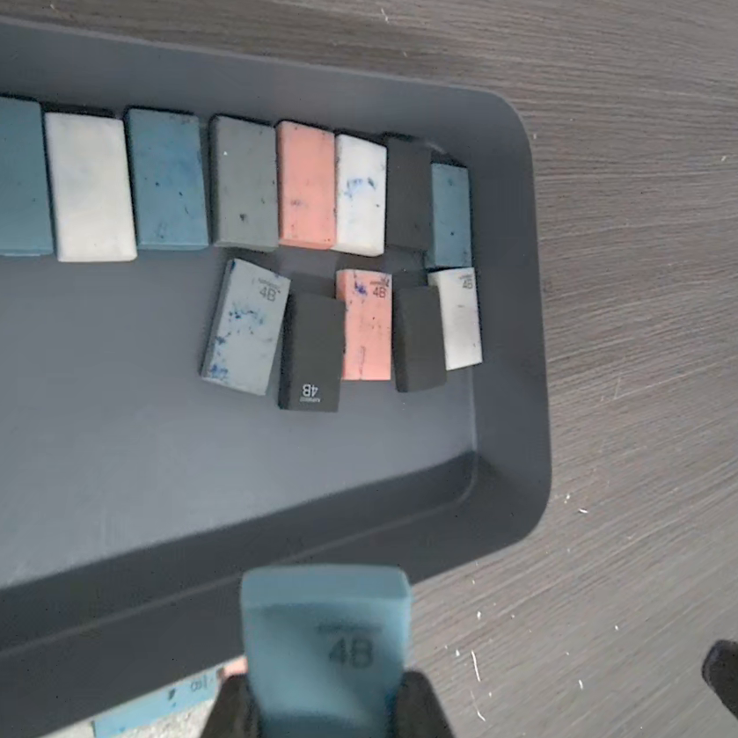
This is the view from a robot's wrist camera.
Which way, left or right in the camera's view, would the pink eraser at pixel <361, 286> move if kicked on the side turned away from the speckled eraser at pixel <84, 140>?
left

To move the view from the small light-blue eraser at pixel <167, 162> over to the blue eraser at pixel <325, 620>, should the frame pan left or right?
right

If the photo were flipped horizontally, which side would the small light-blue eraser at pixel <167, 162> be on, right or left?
right

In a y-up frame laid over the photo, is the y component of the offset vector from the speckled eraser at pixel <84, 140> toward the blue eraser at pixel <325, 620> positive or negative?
negative

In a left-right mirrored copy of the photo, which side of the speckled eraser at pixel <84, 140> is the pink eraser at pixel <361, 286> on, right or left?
left

